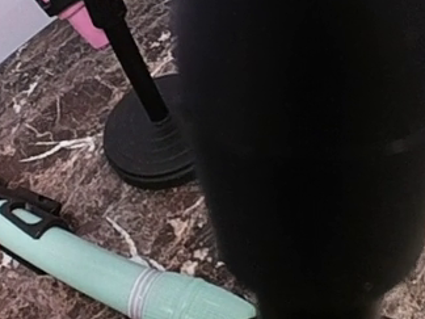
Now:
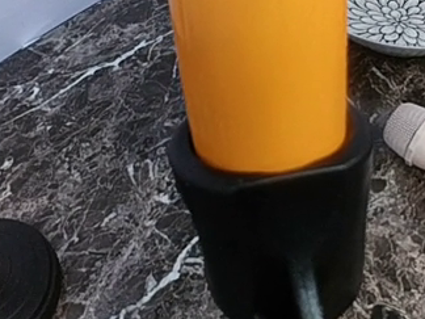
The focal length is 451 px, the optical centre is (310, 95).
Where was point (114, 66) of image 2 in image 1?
out of view
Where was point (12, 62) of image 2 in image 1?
out of view
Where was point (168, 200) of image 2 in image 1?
hidden
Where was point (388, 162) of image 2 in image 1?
out of view
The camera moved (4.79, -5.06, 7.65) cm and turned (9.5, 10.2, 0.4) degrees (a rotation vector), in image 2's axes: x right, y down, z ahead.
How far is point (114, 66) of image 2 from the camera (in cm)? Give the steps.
Same point in image 1: out of view, so can't triangulate
Estimated depth ≈ 46.9 cm
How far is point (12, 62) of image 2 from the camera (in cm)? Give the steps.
Same point in image 1: out of view, so can't triangulate
Estimated depth ≈ 47.0 cm
